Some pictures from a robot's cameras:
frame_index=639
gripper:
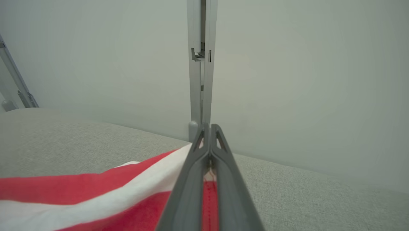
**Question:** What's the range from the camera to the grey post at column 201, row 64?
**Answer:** 50.4 cm.

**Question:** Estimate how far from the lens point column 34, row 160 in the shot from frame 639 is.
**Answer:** 25.1 cm.

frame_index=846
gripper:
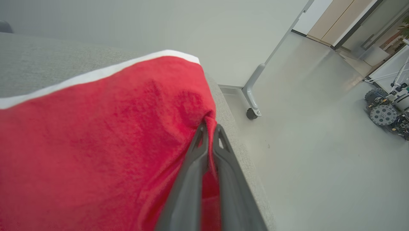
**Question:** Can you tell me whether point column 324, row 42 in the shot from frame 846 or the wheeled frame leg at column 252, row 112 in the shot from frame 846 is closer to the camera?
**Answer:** The wheeled frame leg at column 252, row 112 in the shot from frame 846.

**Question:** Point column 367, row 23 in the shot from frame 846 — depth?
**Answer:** 279.9 cm.

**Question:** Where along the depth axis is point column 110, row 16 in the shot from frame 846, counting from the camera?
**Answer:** 46.0 cm.

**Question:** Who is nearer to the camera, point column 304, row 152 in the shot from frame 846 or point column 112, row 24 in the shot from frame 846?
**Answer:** Point column 112, row 24 in the shot from frame 846.

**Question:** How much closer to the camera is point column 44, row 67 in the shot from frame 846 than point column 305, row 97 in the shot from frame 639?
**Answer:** 25.2 cm.

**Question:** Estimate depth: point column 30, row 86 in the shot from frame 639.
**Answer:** 79.4 cm.

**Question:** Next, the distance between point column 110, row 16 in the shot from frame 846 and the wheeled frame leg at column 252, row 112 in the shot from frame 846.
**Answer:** 73.7 cm.

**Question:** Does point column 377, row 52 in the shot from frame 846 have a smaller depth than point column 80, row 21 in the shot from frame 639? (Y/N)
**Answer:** N.

